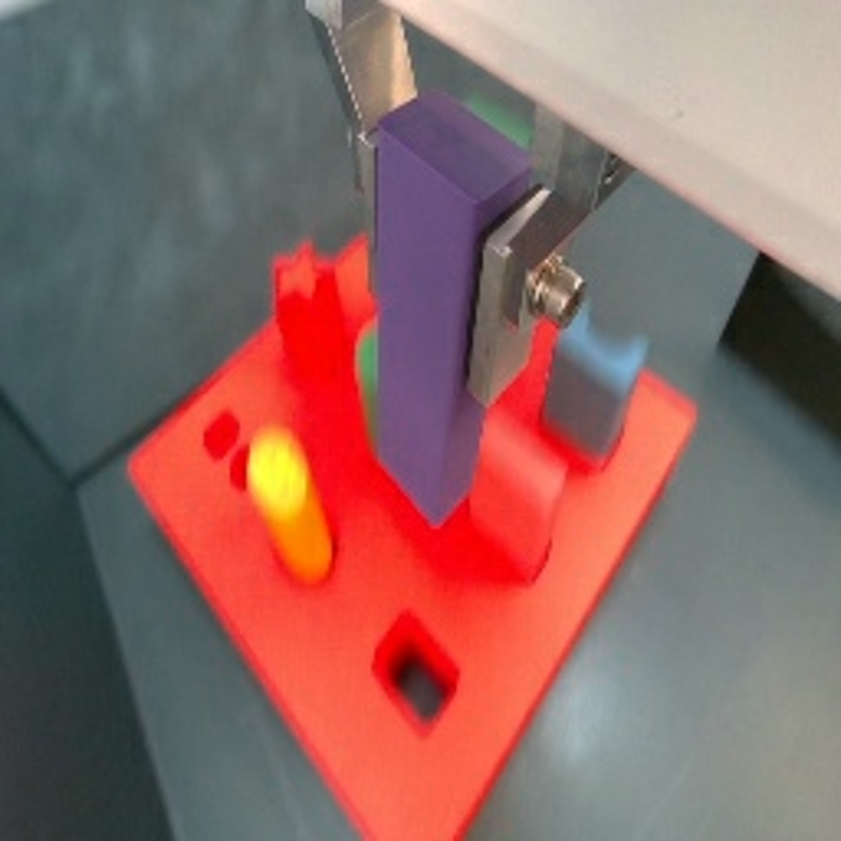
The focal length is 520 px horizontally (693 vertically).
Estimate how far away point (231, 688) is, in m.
0.286
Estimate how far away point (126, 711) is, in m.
0.277
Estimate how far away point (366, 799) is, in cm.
21.4
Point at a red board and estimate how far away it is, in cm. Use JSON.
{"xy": [330, 655], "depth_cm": 24.0}
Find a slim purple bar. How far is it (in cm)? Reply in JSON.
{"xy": [441, 172], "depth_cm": 11.0}
